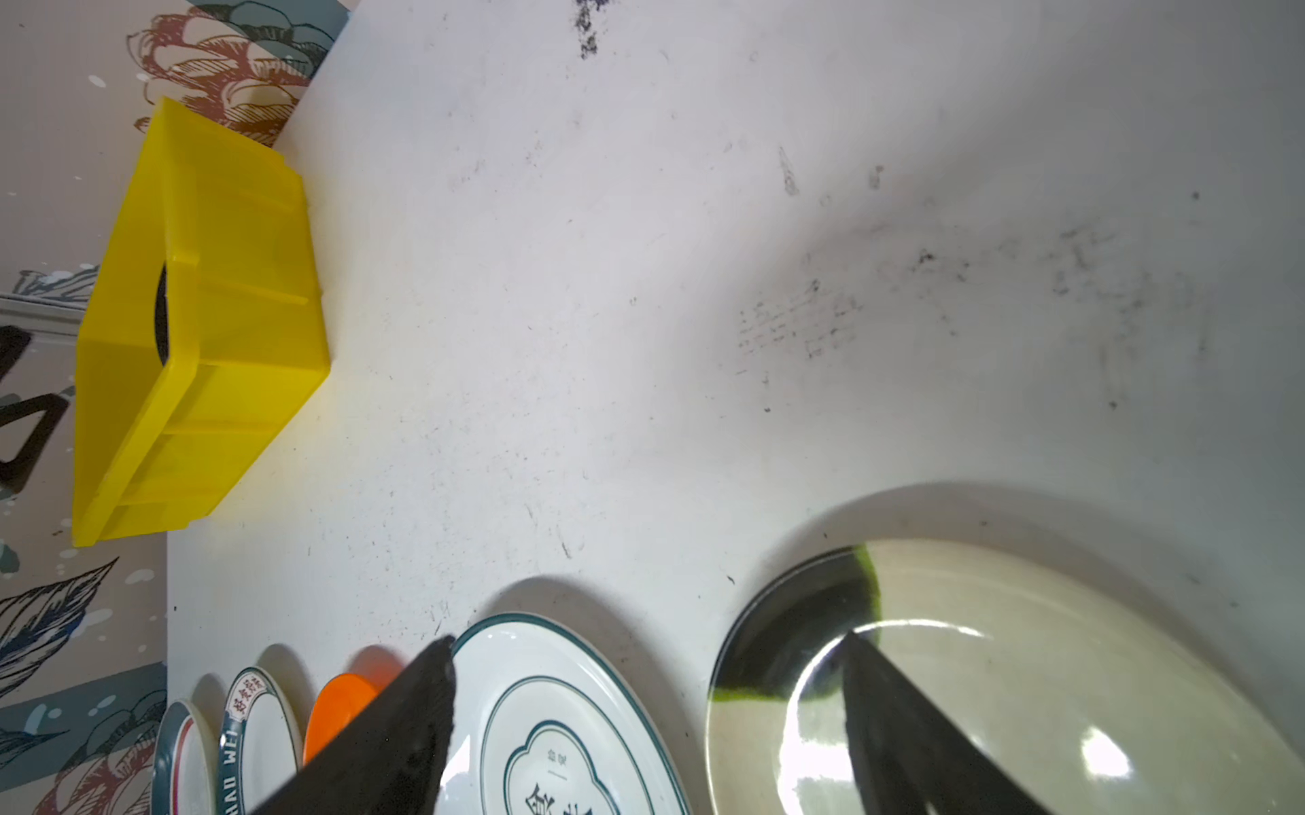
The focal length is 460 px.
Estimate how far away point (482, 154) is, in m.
0.294
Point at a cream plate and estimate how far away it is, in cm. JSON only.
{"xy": [1103, 717], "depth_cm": 12.5}
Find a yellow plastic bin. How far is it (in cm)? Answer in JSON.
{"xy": [211, 269], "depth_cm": 32.7}
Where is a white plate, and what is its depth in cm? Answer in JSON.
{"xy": [554, 748], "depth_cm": 22.3}
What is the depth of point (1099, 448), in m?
0.129
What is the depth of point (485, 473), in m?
0.272
